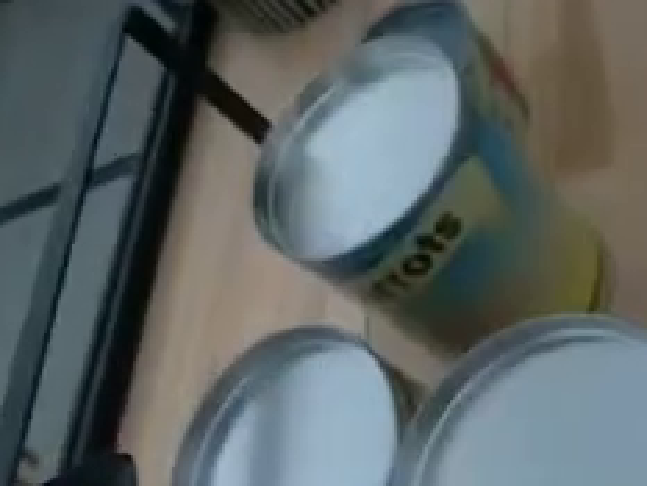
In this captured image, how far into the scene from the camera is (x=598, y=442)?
166mm

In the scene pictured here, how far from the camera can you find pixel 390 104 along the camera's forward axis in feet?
0.82

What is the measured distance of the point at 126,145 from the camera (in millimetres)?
611

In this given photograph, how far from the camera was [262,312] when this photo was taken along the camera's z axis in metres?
0.46

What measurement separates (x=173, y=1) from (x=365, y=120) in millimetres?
430

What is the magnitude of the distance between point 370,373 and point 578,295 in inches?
3.64

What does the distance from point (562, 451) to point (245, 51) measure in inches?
18.36

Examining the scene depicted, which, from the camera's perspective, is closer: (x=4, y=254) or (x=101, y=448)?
(x=101, y=448)

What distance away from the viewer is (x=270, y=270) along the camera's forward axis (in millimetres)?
472

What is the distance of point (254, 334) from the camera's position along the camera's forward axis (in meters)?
0.46

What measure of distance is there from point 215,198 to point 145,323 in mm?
83

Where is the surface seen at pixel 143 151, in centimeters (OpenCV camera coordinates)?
(-11.2, -5.6, 58.5)

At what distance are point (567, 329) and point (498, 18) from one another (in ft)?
1.01

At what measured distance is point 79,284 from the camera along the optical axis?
21.74 inches

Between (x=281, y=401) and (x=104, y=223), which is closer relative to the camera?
(x=281, y=401)

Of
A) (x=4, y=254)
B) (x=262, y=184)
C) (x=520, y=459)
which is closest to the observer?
(x=520, y=459)

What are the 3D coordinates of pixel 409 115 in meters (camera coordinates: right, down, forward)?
(0.023, -0.033, 0.242)

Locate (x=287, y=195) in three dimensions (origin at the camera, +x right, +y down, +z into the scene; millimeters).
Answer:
(-10, -13, 262)

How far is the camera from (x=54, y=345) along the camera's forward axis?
53.8 centimetres

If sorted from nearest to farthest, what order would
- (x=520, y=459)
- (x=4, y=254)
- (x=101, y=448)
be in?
1. (x=520, y=459)
2. (x=101, y=448)
3. (x=4, y=254)

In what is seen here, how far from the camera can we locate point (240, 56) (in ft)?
1.96

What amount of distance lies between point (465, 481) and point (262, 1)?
43.5 cm

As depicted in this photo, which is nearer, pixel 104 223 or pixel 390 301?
pixel 390 301
